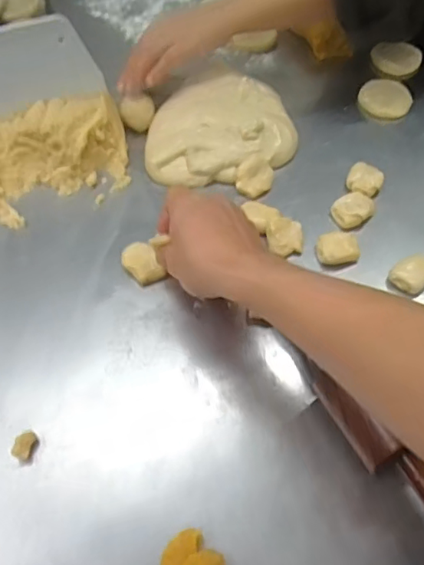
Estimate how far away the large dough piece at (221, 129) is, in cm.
64.7
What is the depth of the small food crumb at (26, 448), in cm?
45.7
